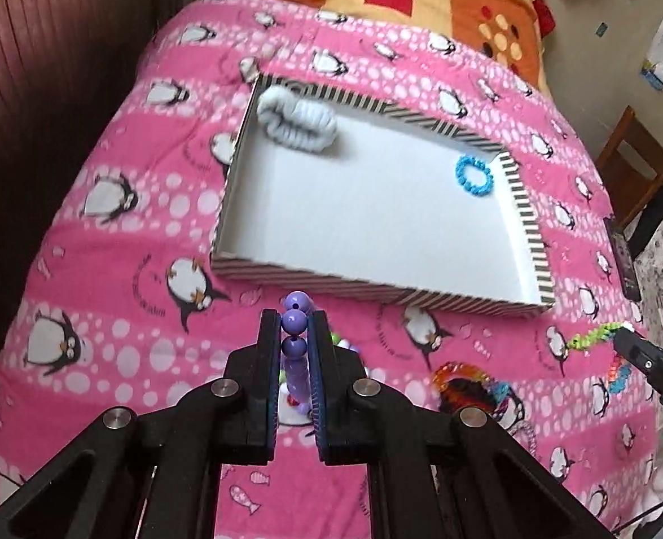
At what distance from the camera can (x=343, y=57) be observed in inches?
16.92

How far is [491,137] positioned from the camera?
470mm

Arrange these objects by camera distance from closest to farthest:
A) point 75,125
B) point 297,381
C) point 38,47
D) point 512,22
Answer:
point 297,381 → point 38,47 → point 75,125 → point 512,22

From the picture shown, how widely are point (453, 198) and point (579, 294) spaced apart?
0.234 meters

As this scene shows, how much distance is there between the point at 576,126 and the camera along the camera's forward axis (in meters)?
0.898

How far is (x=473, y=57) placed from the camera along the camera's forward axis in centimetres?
49.7

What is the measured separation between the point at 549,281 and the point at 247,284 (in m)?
0.300

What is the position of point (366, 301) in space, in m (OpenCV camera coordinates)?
(0.029, 0.026, 0.287)

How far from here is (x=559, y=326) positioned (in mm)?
349

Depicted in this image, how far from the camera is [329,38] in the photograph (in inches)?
17.29

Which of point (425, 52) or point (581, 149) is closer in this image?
point (425, 52)

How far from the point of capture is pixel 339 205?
31.9cm

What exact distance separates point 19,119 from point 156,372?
339mm

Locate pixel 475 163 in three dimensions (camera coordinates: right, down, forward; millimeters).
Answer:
(190, -132, 410)

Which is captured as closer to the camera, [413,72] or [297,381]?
[297,381]

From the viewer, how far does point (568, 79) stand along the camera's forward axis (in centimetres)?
75.1

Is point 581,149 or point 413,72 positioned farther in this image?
point 581,149

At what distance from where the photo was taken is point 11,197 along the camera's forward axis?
278mm

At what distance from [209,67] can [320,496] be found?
1.449 feet

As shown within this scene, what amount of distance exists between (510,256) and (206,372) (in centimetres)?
33.6

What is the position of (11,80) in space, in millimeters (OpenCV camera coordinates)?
(-334, -194, 205)

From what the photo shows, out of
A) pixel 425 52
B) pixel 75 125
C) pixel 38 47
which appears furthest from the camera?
pixel 425 52

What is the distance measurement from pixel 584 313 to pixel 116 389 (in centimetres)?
52.0
